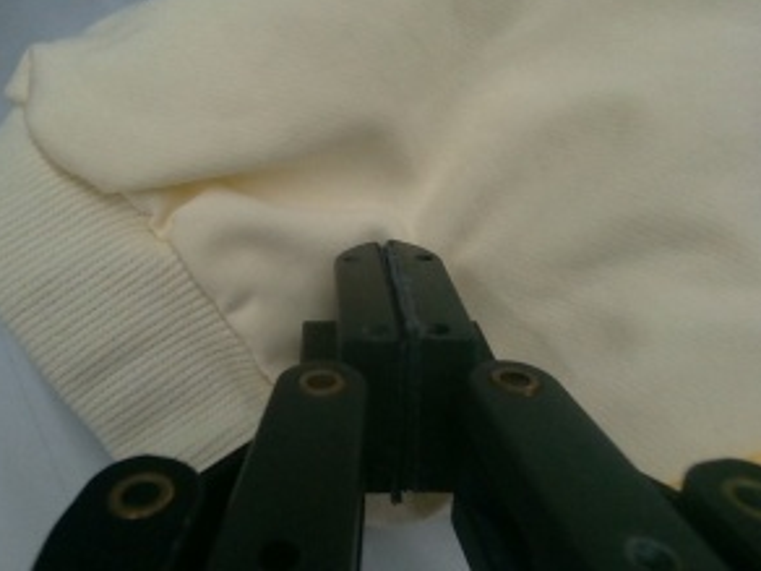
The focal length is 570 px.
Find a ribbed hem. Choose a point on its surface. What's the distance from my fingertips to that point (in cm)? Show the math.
Where the fingertips would meet: pixel (374, 290), depth ≈ 11.2 cm
Ribbed hem: pixel (79, 324), depth ≈ 11.2 cm
Forward = object depth - fingertip depth = 11.2 - 11.2 = 0.0 cm
Right of the fingertips ≈ -5.9 cm
Down from the fingertips ≈ 0.7 cm
Total distance = √(forward² + right² + down²) = √(0.0² + (-5.9)² + 0.7²) = 5.9 cm
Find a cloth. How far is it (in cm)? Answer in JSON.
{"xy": [561, 142], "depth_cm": 14.3}
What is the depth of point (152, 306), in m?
0.12
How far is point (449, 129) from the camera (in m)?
0.15
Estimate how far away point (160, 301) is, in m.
0.12
